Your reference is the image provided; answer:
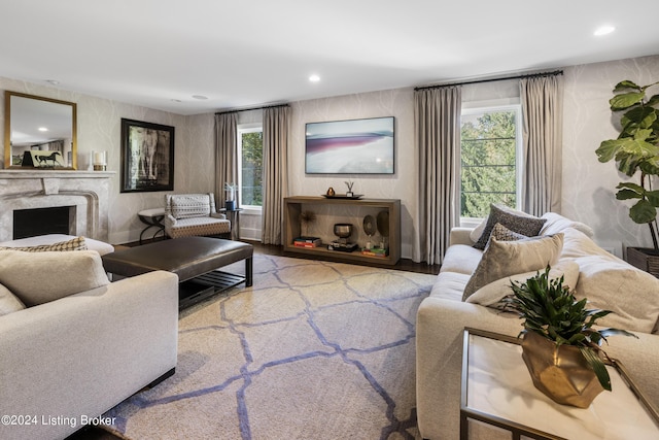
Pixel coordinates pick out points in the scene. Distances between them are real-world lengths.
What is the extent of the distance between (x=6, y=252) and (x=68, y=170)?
4.07m

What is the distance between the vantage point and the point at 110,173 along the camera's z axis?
4926 millimetres

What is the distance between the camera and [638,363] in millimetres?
1007

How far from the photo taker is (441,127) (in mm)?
4109

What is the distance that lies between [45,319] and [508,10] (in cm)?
333

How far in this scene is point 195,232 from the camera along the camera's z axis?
15.8 feet

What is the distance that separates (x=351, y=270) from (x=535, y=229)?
199 cm

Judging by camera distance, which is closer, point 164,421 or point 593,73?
point 164,421

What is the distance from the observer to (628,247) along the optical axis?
3.42 m

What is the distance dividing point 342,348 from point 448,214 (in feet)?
8.72

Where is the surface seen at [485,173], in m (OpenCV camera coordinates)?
(2.01, -0.60, 4.18)

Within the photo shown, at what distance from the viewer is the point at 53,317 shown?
1210mm

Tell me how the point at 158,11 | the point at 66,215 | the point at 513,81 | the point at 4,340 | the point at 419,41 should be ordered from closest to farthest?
1. the point at 4,340
2. the point at 158,11
3. the point at 419,41
4. the point at 513,81
5. the point at 66,215

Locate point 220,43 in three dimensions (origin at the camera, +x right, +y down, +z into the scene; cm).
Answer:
(-102, -165, 303)

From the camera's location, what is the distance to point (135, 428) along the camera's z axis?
1418 millimetres

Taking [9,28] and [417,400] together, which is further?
[9,28]

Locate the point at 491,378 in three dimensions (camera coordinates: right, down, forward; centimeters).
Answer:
(49, 48, 98)

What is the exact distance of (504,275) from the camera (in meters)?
1.38

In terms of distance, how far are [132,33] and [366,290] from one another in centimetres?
314

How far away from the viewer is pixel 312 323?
8.16ft

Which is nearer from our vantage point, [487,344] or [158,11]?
[487,344]

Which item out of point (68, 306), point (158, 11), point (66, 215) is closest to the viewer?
point (68, 306)

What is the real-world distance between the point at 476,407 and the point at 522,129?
379 cm
